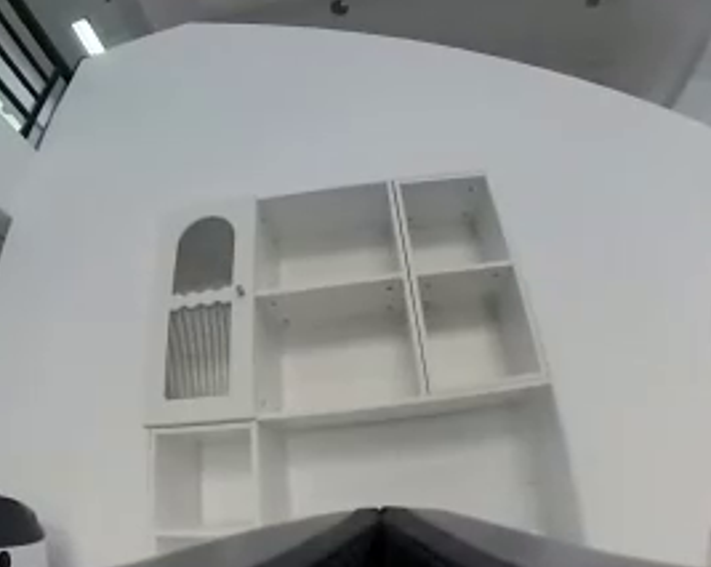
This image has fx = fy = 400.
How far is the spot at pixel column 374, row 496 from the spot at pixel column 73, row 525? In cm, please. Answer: About 98.8 cm apart.
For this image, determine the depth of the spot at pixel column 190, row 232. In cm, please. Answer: Roughly 113.5 cm from the viewpoint.
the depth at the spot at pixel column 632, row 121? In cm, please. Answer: Looks like 151.7 cm.
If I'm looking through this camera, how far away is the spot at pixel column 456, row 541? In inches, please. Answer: It's roughly 3.2 in from the lens.
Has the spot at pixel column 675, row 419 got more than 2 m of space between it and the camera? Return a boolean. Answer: false
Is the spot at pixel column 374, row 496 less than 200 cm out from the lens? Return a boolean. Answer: true
